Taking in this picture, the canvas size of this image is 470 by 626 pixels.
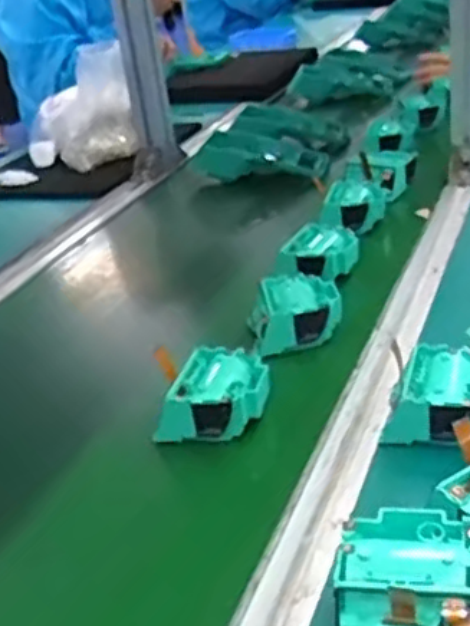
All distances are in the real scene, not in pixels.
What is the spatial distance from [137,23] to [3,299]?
48.0 cm

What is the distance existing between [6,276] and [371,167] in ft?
1.484

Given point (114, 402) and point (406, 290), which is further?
point (114, 402)

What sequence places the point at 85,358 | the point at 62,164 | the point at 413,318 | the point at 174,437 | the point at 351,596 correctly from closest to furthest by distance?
the point at 351,596 < the point at 174,437 < the point at 413,318 < the point at 85,358 < the point at 62,164

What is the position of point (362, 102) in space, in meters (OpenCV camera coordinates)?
(0.232, -0.382, 1.511)

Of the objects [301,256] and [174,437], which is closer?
[174,437]

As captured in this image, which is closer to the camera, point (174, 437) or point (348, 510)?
point (348, 510)

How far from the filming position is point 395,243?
3.202 ft

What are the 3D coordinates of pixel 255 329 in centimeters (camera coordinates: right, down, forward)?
(1.8, 1.4, 73.6)

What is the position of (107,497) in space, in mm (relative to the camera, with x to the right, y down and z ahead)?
(-133, 193, 889)

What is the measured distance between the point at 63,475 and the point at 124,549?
0.099 m

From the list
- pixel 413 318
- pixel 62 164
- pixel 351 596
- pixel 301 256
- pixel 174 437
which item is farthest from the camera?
pixel 62 164

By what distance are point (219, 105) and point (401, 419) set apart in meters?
1.214

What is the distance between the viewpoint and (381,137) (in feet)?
3.790

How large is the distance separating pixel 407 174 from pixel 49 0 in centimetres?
97.6

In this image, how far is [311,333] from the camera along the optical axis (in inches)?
27.89

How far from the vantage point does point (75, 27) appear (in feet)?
5.565

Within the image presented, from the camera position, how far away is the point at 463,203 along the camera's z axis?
990mm

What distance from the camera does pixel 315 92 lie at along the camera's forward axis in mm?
1517

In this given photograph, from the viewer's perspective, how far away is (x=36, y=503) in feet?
2.883

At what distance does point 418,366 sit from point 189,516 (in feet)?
1.261

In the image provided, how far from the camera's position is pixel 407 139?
114.7 centimetres

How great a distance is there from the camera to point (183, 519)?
34.81 inches
